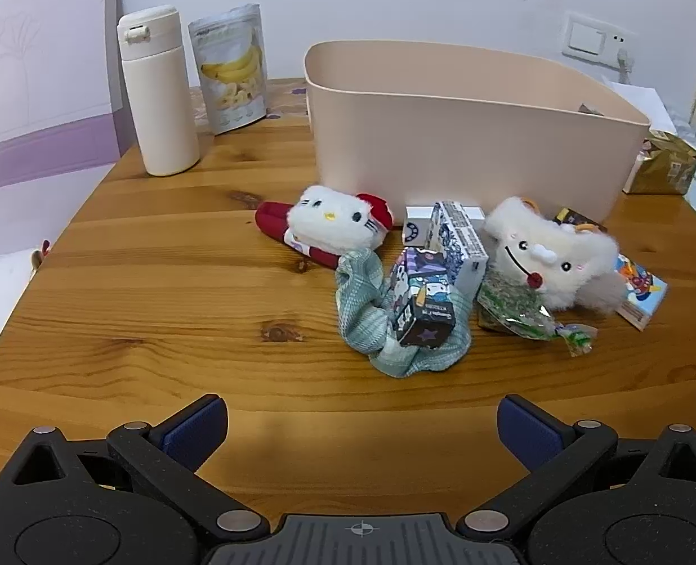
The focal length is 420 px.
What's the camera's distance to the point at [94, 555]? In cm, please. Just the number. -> 4.5
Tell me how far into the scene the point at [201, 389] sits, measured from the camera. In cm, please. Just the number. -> 22.8
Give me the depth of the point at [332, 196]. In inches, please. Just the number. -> 11.3
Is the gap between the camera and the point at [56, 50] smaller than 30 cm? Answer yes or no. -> no
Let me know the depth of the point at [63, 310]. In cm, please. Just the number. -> 27.2
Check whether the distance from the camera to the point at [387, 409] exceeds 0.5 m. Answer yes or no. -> no
